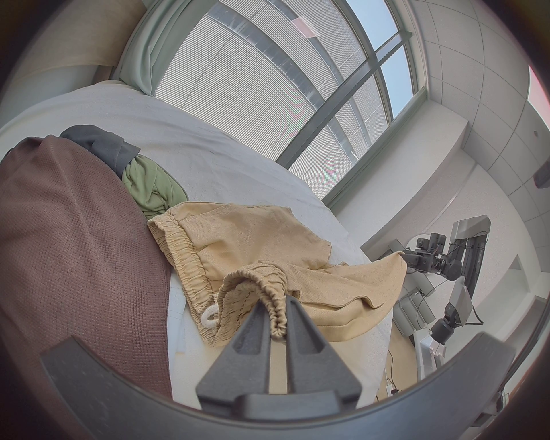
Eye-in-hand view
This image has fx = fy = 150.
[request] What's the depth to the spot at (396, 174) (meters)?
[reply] 1.62 metres
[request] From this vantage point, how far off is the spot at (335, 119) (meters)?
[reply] 1.32 metres
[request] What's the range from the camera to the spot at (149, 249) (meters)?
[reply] 0.13 metres
